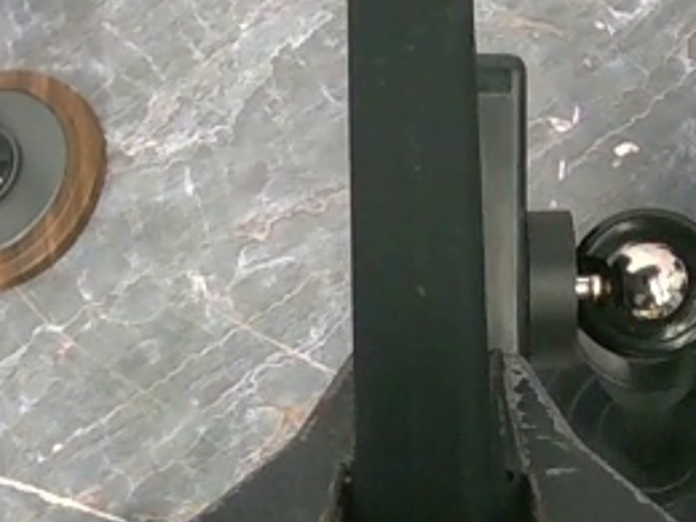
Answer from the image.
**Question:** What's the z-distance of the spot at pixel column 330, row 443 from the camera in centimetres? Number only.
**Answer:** 10.9

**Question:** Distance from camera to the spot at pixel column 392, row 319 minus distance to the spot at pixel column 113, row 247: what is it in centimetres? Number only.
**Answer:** -31.2

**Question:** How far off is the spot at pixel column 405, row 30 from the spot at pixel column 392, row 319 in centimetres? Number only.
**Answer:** 2.8

